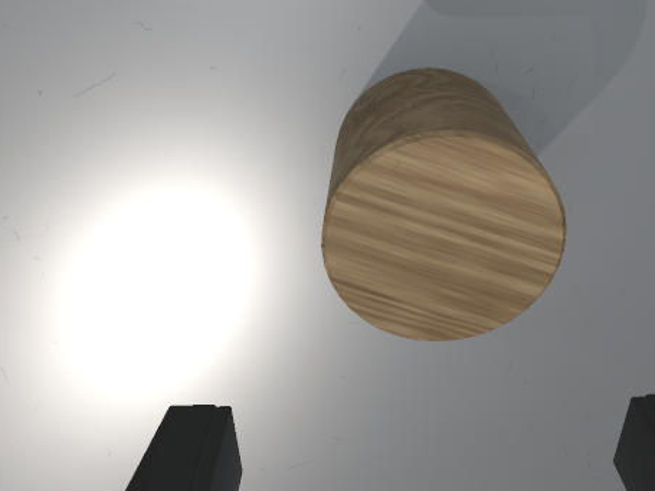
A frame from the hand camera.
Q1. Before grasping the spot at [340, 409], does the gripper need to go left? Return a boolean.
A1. true

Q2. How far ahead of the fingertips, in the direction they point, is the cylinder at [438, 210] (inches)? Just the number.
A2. 2.2

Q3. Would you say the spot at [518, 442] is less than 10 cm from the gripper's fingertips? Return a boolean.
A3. false

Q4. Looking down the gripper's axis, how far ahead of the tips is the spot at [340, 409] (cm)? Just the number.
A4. 12.0

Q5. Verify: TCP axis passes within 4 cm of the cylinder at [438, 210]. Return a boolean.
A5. true

